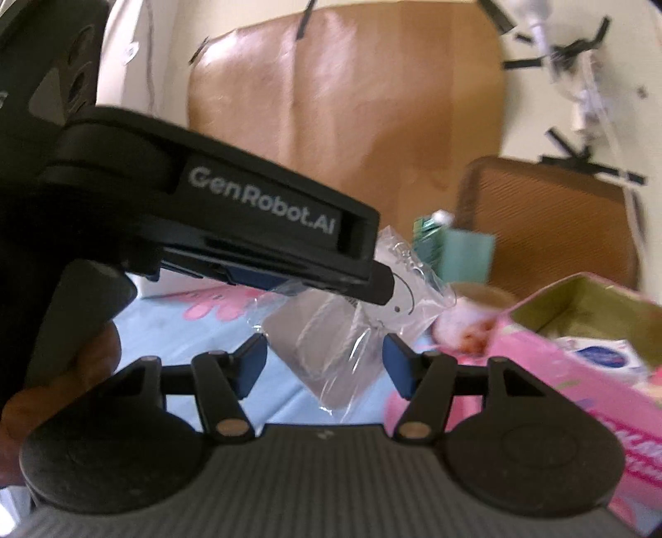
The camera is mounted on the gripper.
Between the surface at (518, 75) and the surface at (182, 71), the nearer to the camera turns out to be the surface at (518, 75).
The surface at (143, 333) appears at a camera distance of 26.1 centimetres.
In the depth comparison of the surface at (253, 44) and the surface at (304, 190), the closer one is the surface at (304, 190).
